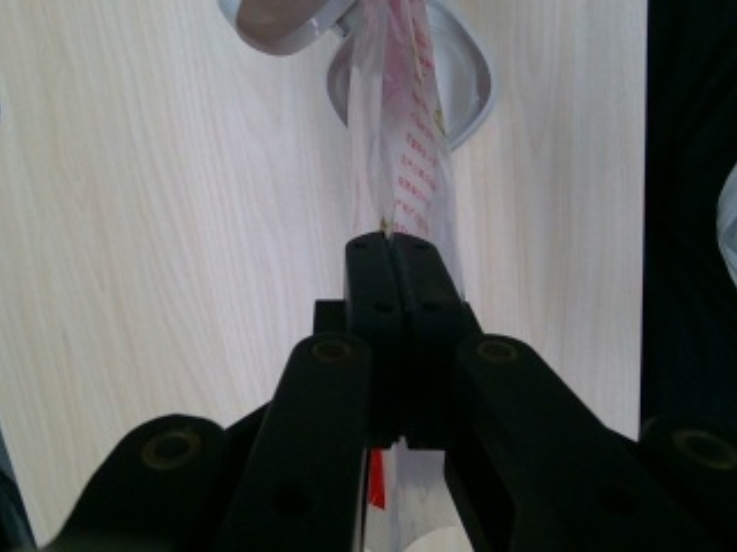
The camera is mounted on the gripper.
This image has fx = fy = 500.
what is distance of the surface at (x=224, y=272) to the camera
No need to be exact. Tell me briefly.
From where the picture was taken, the surface at (x=224, y=272) is about 40 cm away.
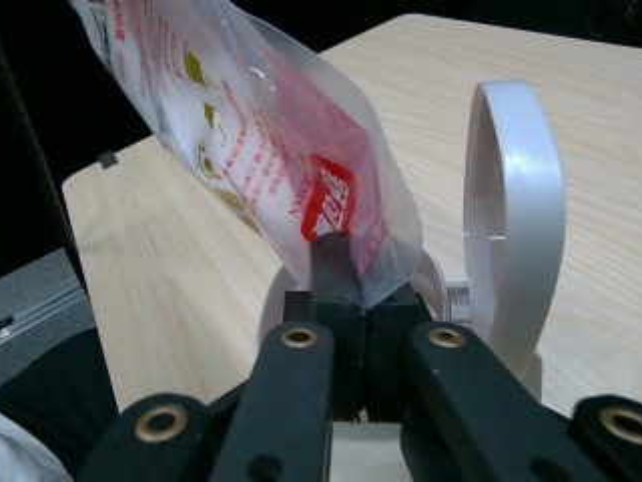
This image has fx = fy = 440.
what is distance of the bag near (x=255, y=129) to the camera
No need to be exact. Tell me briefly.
From where the picture was taken, the bag near (x=255, y=129) is about 12 cm away.
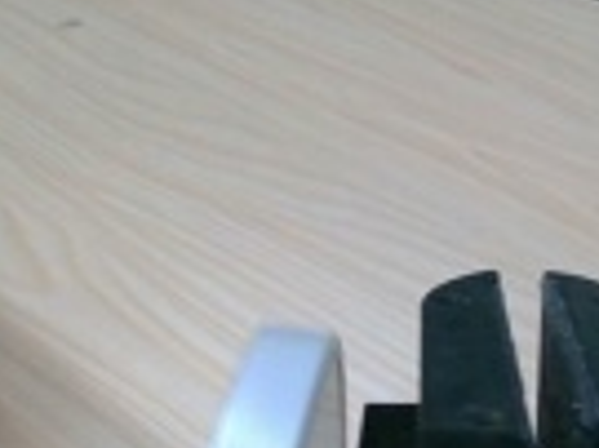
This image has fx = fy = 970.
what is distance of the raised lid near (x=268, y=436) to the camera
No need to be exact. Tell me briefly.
From where the picture was taken, the raised lid near (x=268, y=436) is about 13 cm away.
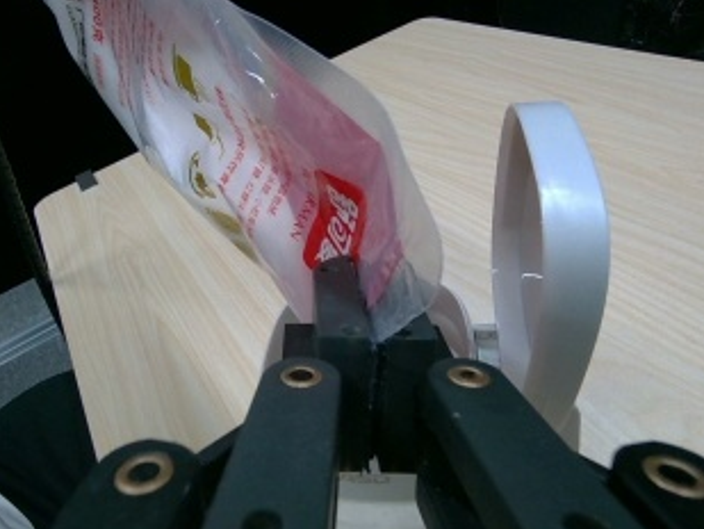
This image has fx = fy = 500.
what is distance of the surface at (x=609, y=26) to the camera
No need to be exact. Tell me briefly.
From where the picture was taken, the surface at (x=609, y=26) is about 143 cm away.
